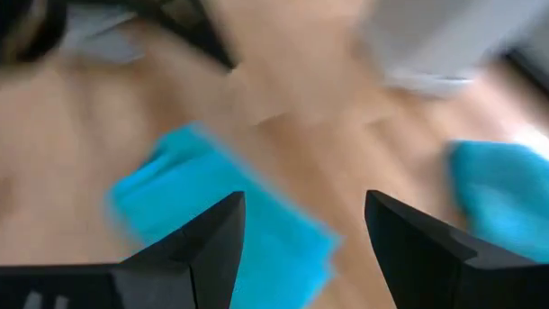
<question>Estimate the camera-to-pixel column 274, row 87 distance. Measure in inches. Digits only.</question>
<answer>10.9</answer>
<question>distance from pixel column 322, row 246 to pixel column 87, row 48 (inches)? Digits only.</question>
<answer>11.1</answer>
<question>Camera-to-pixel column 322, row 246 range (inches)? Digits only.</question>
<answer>8.5</answer>
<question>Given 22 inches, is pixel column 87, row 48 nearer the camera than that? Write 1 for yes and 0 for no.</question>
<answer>1</answer>
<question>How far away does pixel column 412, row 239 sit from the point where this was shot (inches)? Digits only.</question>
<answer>2.9</answer>
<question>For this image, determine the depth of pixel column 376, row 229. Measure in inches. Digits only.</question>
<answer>3.7</answer>
